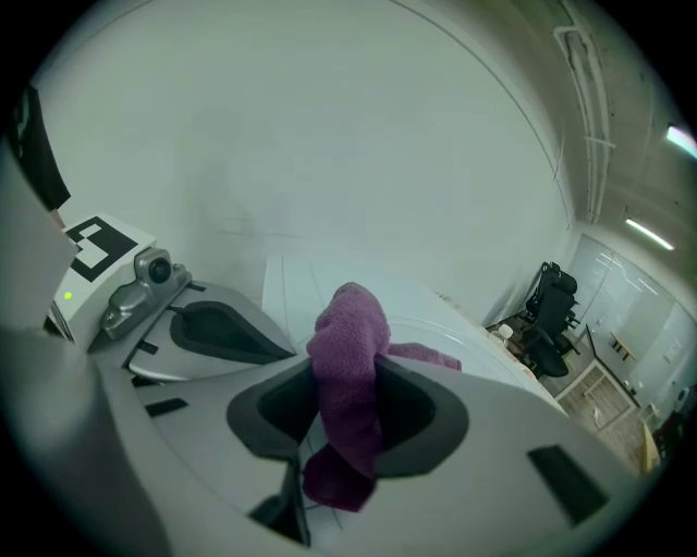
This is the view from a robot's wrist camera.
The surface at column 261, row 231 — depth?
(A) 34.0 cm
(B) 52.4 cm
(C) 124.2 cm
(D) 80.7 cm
(B)
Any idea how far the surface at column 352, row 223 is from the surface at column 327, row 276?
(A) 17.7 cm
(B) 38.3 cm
(B)
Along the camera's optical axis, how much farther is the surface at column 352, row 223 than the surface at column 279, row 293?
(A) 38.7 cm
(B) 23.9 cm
(A)
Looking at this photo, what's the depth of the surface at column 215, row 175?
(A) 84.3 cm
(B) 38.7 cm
(B)
